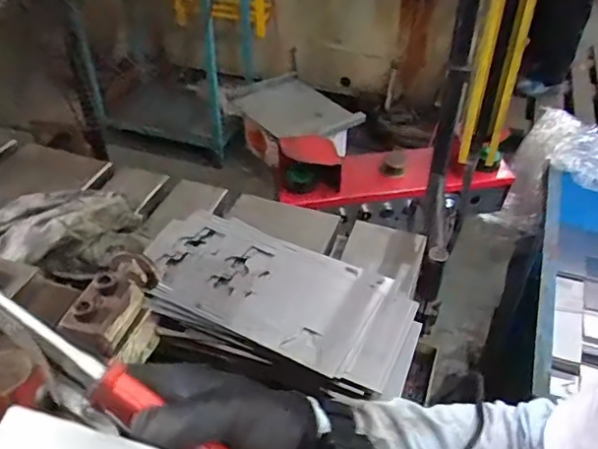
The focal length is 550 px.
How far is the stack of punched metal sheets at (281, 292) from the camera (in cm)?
62.2
